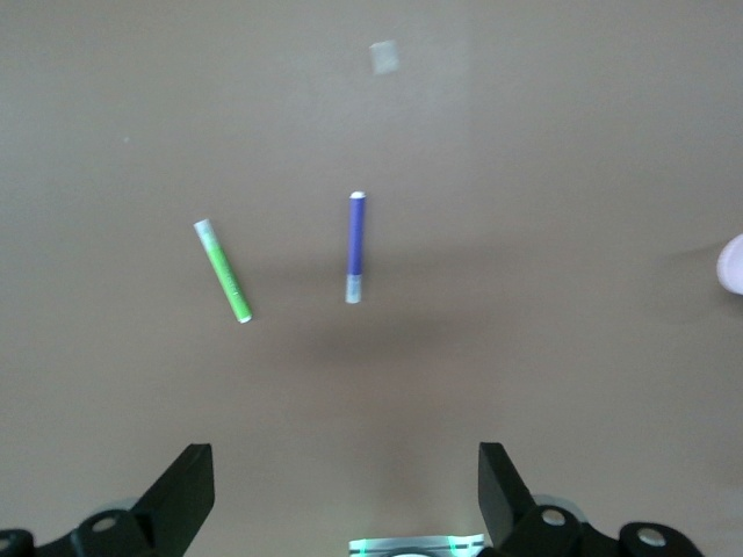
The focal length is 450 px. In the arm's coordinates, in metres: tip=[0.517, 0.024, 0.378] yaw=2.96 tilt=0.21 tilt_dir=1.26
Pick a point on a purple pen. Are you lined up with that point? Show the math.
Purple pen: pixel (356, 202)
Spot straight below the gripper: (374, 240)
Offset right in the picture ≈ -0.019 m
Offset up in the picture ≈ 0.045 m
Picture right, in the arm's axes = (cos(yaw), sin(yaw)) = (cos(2.96), sin(2.96)) = (-0.984, 0.181)
Picture up, in the arm's axes = (-sin(yaw), cos(yaw)) = (-0.181, -0.984)
Move = offset right × picture right + offset up × picture up = -0.019 × (-0.984, 0.181) + 0.045 × (-0.181, -0.984) = (0.011, -0.048) m
Goal = tip + move = (0.517, 0.024) + (0.011, -0.048) = (0.528, -0.024) m
Length of the move = √(0.011² + (-0.048)²) = 0.049 m
Lined up (within 0.02 m)? 0.049 ≥ 0.02, so no
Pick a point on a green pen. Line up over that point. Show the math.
Green pen: pixel (204, 231)
Spot straight below the gripper: (374, 240)
Offset right in the picture ≈ -0.196 m
Offset up in the picture ≈ 0.016 m
Picture right, in the arm's axes = (cos(yaw), sin(yaw)) = (cos(2.96), sin(2.96)) = (-0.984, 0.181)
Picture up, in the arm's axes = (-sin(yaw), cos(yaw)) = (-0.181, -0.984)
Move = offset right × picture right + offset up × picture up = -0.196 × (-0.984, 0.181) + 0.016 × (-0.181, -0.984) = (0.190, -0.051) m
Goal = tip + move = (0.517, 0.024) + (0.190, -0.051) = (0.707, -0.027) m
Length of the move = √(0.190² + (-0.051)²) = 0.197 m
Lined up already (within 0.02 m)? 0.197 ≥ 0.02, so no
